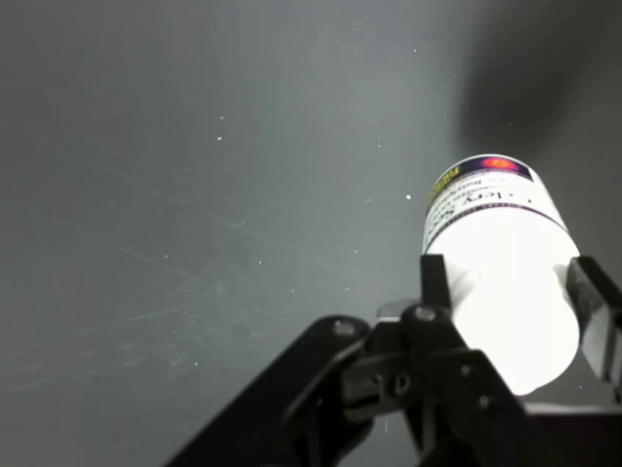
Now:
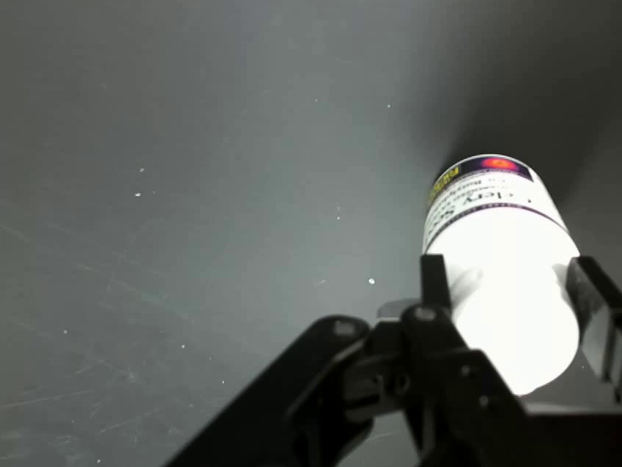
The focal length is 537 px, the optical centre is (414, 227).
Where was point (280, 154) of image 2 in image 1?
[330, 96]
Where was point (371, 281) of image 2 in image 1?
[408, 196]
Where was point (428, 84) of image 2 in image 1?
[444, 29]
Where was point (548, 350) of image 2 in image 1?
moved
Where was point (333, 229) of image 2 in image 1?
[375, 155]
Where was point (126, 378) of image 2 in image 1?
[215, 292]
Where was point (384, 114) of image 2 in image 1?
[411, 56]
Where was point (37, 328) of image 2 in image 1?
[143, 255]
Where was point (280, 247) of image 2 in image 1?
[334, 173]
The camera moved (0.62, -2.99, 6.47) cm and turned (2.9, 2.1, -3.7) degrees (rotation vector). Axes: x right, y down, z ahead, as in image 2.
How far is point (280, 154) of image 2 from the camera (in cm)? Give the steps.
In image 1: (330, 96)
Lens distortion: small
Without the rotation = (330, 96) rotated by (-2.9, -2.1, 3.7) degrees = (319, 118)
Parallax in x = 319 − 280 = 39 px
Pixels from centre = 319 − 414 = -95 px
Depth = (focal length × move right − pixels from centre × move ahead) / parallax = (537 × 0.62 − (-95) × 6.47) / 39 = (332.94 − (-614.65)) / 39 = 947.59 / 39 = 24.3 cm
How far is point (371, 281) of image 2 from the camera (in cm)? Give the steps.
In image 1: (408, 196)
Lens distortion: small
Without the rotation = (408, 196) rotated by (-2.9, -2.1, 3.7) degrees = (389, 222)
Parallax in y = 222 − 281 = -59 px
Pixels from centre = 222 − 227 = -5 px
Depth = (focal length × move down − pixels from centre × move ahead) / parallax = (537 × (-2.99) − (-5) × 6.47) / (-59) = (-1605.63 − (-32.35)) / (-59) = -1573.28 / (-59) = 26.7 cm
